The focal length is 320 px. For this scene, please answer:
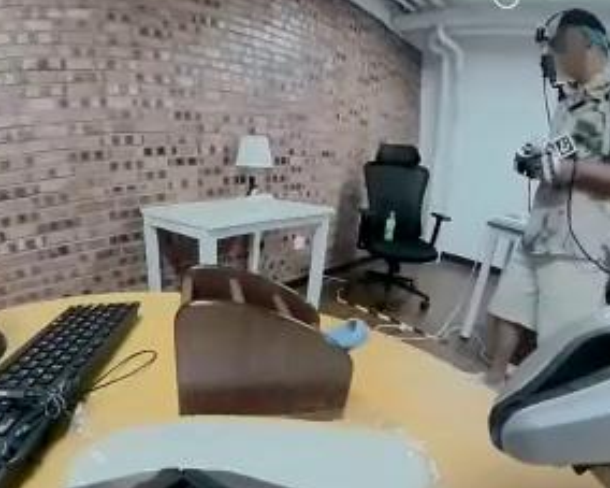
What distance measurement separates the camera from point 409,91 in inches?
149.62

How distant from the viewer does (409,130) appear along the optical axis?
3918 mm

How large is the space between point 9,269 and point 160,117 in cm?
106.5

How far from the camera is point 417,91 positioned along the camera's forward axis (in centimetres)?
398.7

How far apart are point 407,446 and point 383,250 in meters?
2.22

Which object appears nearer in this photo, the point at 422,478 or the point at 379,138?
the point at 422,478

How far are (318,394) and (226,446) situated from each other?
0.343 ft

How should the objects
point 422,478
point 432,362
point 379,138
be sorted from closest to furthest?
1. point 422,478
2. point 432,362
3. point 379,138

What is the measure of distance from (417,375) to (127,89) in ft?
5.39

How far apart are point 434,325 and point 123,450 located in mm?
2407

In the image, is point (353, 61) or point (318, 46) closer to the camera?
point (318, 46)

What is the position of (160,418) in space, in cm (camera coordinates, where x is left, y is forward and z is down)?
(12.7, 25.0, 16.3)

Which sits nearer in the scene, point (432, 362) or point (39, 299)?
point (432, 362)

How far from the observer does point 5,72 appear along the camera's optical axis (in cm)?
90.9

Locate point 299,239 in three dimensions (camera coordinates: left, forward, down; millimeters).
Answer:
(40, 2647, -35)

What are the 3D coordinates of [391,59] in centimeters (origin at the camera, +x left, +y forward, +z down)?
(-97.4, 339.6, -187.4)

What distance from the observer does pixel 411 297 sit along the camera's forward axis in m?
2.75

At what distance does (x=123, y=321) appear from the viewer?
1.213 ft

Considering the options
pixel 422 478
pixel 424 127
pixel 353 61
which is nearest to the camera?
pixel 422 478

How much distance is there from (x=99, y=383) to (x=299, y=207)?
1.56 meters

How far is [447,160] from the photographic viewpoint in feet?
13.03

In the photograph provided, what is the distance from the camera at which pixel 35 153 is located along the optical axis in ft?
3.48

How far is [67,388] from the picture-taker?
8.74 inches
